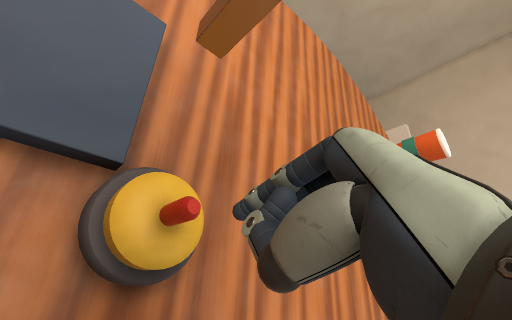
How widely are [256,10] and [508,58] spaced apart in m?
3.411

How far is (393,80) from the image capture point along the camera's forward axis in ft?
10.198

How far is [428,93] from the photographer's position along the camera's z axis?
2.873 meters

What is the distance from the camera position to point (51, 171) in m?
0.230

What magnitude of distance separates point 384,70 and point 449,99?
0.744m

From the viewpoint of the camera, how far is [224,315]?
30.2 cm

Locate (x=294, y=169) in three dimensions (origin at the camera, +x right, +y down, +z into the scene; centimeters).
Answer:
(2.0, 0.5, 13.0)

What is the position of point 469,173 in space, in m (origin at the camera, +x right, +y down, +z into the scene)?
(1.994, 0.126, 2.347)

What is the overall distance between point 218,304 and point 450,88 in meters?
3.372

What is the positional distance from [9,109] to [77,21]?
12.2 cm

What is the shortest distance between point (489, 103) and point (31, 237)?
3342 mm

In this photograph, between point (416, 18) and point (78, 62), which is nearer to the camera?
point (78, 62)

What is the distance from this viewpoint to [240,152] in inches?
16.12

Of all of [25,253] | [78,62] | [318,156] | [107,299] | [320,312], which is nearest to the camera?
[318,156]

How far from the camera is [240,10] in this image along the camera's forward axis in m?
0.205

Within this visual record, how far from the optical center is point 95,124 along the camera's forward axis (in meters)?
0.245

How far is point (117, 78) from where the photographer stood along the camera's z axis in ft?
0.906

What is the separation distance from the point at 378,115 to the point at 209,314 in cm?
346.0

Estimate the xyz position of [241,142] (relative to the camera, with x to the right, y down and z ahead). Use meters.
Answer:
(-0.024, -0.029, 0.418)

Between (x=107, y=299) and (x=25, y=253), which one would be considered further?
(x=107, y=299)

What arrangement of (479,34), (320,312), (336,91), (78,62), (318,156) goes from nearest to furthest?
1. (318,156)
2. (78,62)
3. (320,312)
4. (336,91)
5. (479,34)

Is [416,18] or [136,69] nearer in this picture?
[136,69]

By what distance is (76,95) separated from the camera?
0.242 meters
